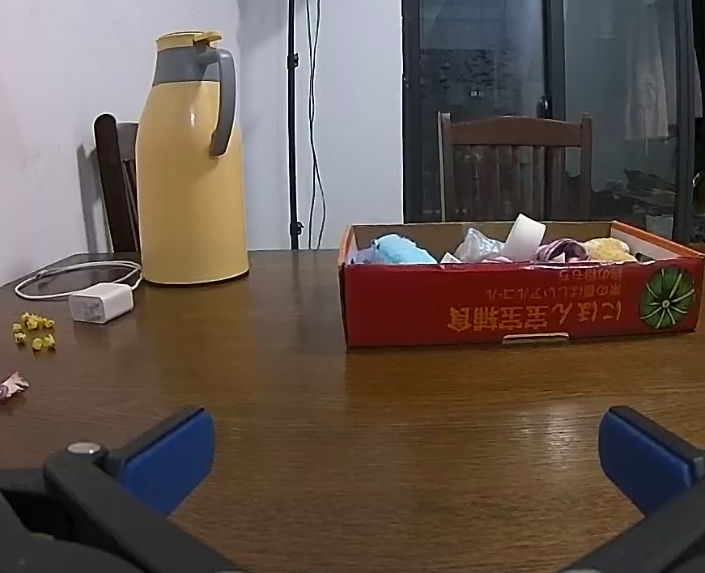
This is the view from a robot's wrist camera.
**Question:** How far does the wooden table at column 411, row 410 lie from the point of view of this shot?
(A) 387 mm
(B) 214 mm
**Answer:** (A) 387 mm

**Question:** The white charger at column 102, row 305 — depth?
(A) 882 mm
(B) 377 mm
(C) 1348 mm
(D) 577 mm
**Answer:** (D) 577 mm

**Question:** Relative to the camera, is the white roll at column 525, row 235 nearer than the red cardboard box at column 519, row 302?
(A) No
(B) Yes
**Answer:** (A) No

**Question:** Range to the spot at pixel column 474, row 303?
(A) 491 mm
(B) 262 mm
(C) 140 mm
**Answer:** (A) 491 mm

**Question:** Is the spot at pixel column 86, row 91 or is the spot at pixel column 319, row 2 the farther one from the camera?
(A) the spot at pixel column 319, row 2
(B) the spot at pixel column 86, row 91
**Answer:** (A) the spot at pixel column 319, row 2

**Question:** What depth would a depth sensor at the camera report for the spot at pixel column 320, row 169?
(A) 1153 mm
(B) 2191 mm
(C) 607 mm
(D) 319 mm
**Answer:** (B) 2191 mm

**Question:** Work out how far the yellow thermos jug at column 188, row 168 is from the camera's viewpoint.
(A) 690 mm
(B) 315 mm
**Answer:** (A) 690 mm

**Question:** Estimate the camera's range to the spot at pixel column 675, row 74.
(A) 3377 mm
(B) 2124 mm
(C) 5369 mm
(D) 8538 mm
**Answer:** (B) 2124 mm

